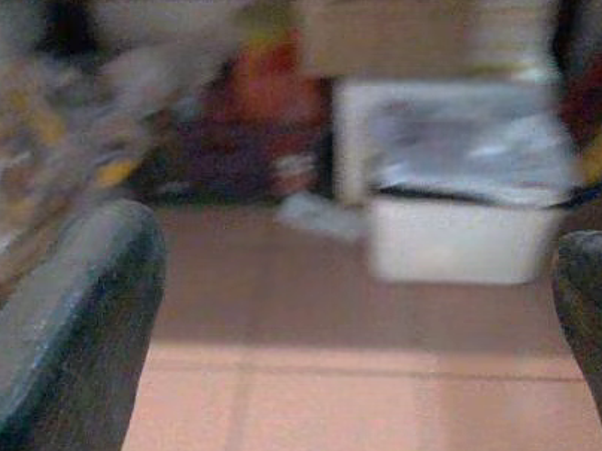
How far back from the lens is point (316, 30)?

Somewhere near 104 cm.

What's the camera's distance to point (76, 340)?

Close to 7 cm.

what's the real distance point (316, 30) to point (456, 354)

They're about 60 cm apart.

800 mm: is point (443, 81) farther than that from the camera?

yes

